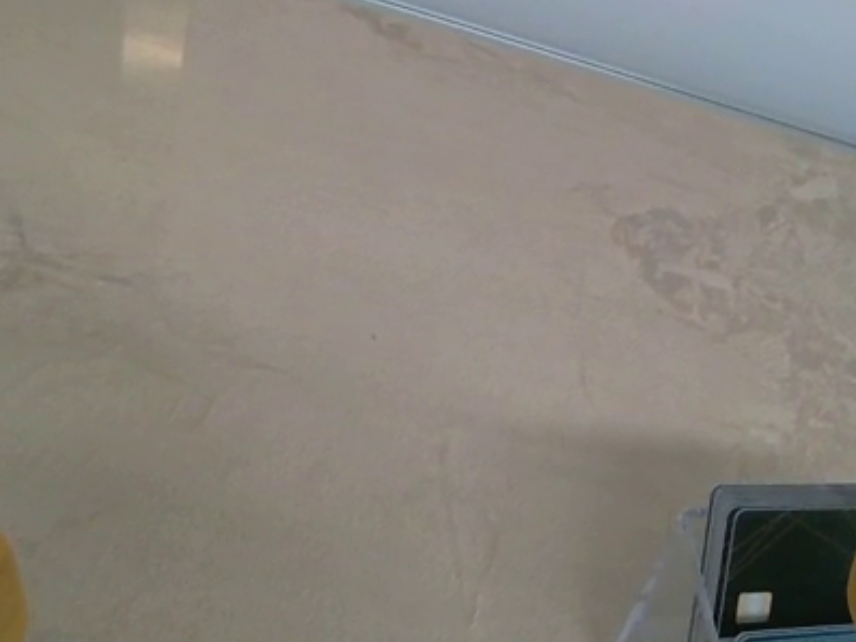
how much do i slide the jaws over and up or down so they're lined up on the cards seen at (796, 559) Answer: right: 103 mm / down: 107 mm
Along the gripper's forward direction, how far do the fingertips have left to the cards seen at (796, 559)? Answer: 102 mm
